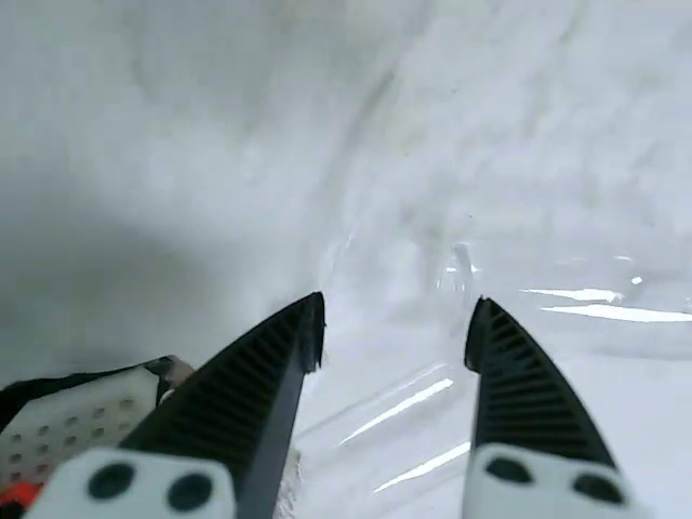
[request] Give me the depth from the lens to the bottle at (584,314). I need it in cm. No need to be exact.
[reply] About 21 cm.
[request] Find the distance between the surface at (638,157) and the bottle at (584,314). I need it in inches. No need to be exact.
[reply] About 3 in.
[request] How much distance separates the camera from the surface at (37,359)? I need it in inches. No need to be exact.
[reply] About 7 in.
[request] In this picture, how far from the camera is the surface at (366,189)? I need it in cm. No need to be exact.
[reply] About 19 cm.
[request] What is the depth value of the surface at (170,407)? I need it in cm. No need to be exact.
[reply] About 9 cm.
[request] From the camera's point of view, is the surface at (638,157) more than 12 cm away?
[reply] Yes.
